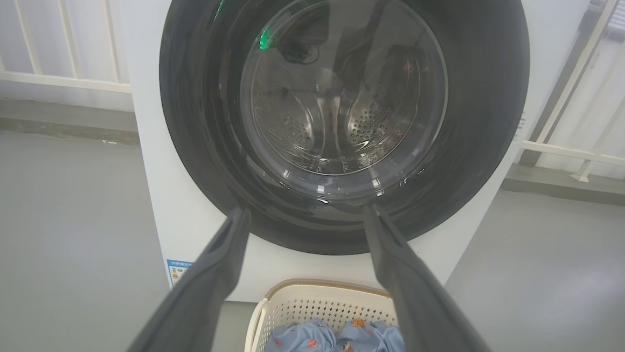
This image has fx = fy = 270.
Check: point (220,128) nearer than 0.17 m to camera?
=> No
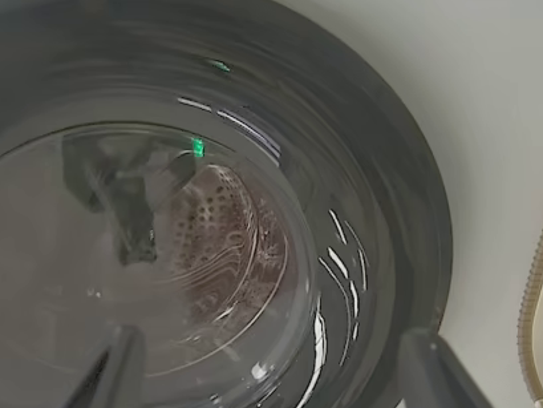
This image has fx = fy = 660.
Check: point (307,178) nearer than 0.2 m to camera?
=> No
